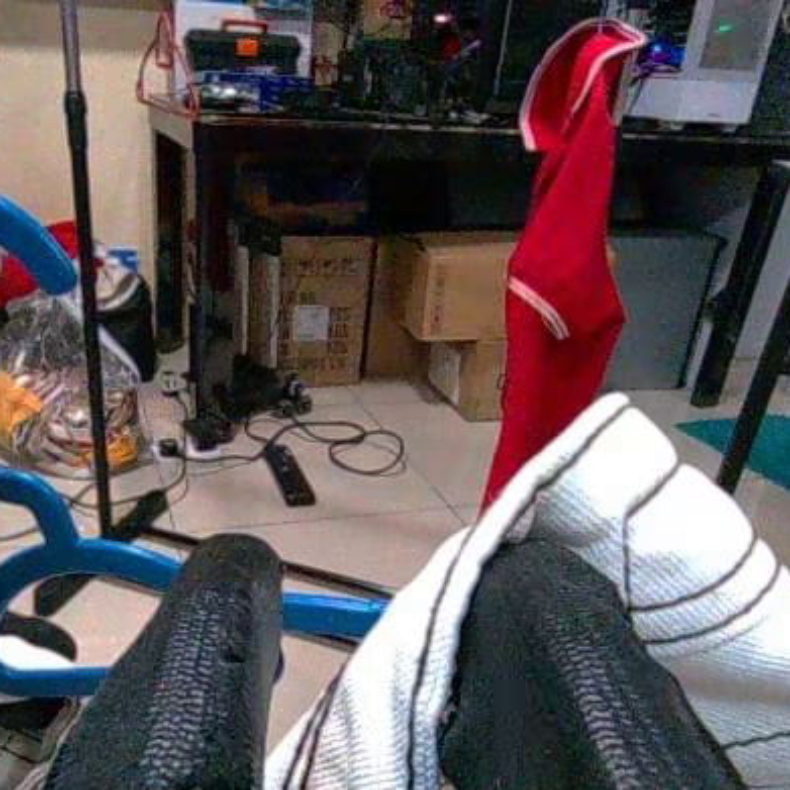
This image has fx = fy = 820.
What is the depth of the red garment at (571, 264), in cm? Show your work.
Actual span ≈ 12.7 cm
Endpoints: (512, 259), (608, 268)
Span in pixels = √((608 - 512)² + (268 - 259)²) = 96 px
Distance from the camera = focal length × actual span / span in pixels = 820 × 12.7 / 96 = 108.5 cm
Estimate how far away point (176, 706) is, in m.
0.063
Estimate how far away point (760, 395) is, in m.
1.226
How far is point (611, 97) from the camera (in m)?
1.116
